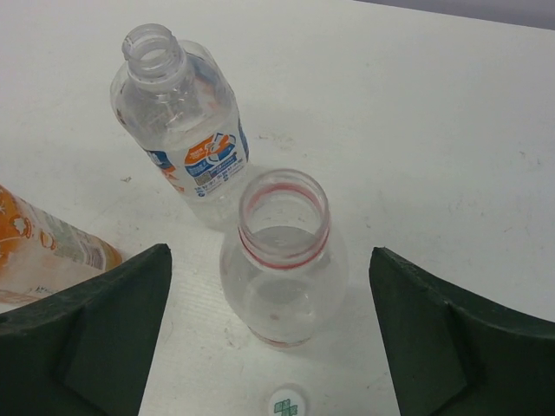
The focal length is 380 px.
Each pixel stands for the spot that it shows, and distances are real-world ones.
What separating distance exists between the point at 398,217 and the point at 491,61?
0.21 metres

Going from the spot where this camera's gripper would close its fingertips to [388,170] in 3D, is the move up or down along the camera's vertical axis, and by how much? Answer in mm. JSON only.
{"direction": "up", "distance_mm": 55}

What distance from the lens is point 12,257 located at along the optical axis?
196mm

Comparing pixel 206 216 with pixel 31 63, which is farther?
pixel 31 63

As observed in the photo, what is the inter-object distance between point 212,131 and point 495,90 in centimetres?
32.8

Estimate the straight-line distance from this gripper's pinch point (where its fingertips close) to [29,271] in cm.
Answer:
15.4

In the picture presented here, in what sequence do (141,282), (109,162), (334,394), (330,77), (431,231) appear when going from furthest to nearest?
1. (330,77)
2. (109,162)
3. (431,231)
4. (334,394)
5. (141,282)

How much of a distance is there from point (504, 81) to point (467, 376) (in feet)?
1.36

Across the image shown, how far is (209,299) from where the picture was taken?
328 millimetres

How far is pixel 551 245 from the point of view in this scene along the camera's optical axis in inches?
13.11

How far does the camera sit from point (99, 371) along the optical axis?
0.294 ft

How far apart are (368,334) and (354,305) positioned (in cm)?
2.6

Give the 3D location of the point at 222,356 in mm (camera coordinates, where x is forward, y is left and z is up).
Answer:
(311, 46, -123)

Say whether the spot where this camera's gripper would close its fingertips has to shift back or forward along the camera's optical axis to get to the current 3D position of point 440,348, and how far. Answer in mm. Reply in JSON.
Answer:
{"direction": "back", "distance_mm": 62}

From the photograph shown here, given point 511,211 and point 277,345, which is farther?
point 511,211

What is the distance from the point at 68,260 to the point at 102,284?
176mm

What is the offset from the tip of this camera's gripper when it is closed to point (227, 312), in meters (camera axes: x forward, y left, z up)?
(0.174, 0.040, -0.072)

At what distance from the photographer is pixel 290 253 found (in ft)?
0.56

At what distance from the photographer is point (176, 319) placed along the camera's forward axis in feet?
1.06

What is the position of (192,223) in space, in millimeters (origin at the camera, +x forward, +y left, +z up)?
(354, 80, -14)

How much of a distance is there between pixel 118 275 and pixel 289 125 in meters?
0.30

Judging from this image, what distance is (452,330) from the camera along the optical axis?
8.1 cm

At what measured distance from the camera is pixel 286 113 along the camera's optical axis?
0.39 m

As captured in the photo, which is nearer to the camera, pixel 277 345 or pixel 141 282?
pixel 141 282

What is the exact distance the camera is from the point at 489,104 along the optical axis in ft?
1.27

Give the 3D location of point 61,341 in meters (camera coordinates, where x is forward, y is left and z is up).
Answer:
(0.074, 0.043, -0.026)

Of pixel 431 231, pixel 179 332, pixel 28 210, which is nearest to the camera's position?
pixel 28 210
